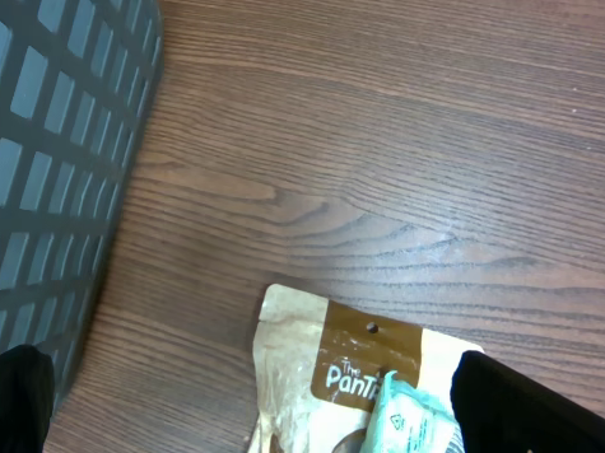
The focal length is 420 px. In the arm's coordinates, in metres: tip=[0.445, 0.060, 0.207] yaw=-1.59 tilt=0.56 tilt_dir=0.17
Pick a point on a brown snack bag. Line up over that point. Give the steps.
Brown snack bag: pixel (329, 346)
Spot straight below the gripper: (278, 300)
Offset right in the picture ~ 0.035 m
Offset up in the picture ~ -0.028 m
Picture right, in the arm's axes = (cos(yaw), sin(yaw)) = (cos(-1.59), sin(-1.59)) = (-0.019, -1.000)
Picture up, in the arm's axes = (-sin(yaw), cos(yaw)) = (1.000, -0.019)
Move = offset right * picture right + offset up * picture up = 0.035 * (-0.019, -1.000) + (-0.028) * (1.000, -0.019) = (-0.029, -0.034) m
New position = tip + move = (0.445, 0.060) + (-0.029, -0.034) = (0.416, 0.026) m
Distance to move = sqrt((-0.029)**2 + (-0.034)**2) = 0.045 m
Lined up to begin with (within 0.02 m)? 0.045 >= 0.02, so no
